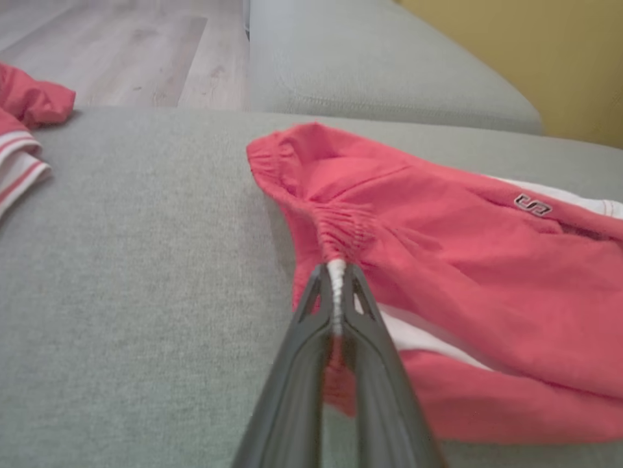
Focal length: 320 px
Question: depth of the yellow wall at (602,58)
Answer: 54.4 centimeters

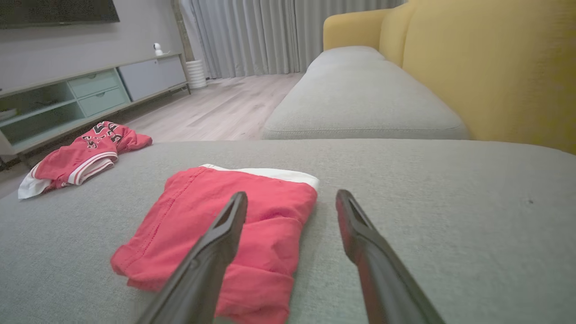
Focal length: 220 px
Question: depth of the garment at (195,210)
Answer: 21.6 centimeters

